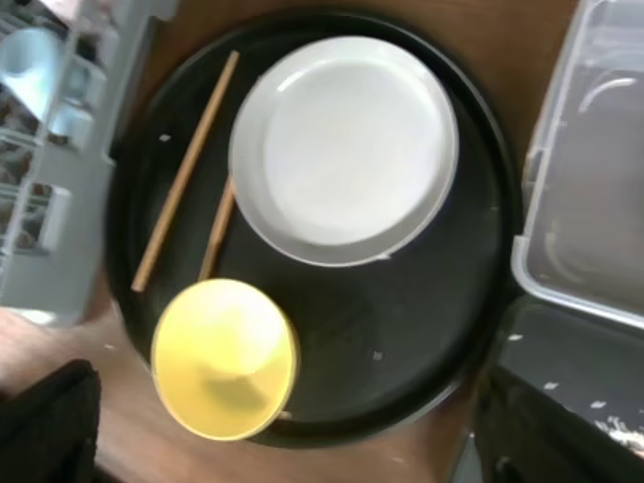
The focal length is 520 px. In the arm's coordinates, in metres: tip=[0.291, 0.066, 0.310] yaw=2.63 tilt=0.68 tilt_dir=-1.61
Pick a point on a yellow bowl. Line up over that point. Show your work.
Yellow bowl: pixel (225, 346)
Where the gripper would land: (430, 313)
Gap right in the picture ≈ -0.170 m
Gap up in the picture ≈ -0.031 m
Picture right, in the arm's axes = (cos(yaw), sin(yaw)) = (cos(2.63), sin(2.63)) = (-0.872, 0.490)
Picture up, in the arm's axes = (-sin(yaw), cos(yaw)) = (-0.490, -0.872)
Move = gap right * picture right + gap up * picture up = -0.170 * (-0.872, 0.490) + (-0.031) * (-0.490, -0.872) = (0.163, -0.056) m
Goal = tip + move = (0.291, 0.066) + (0.163, -0.056) = (0.454, 0.010) m
Length of the move = sqrt(0.163^2 + (-0.056)^2) = 0.172 m
Lined up already (within 0.02 m)? 0.172 >= 0.02, so no
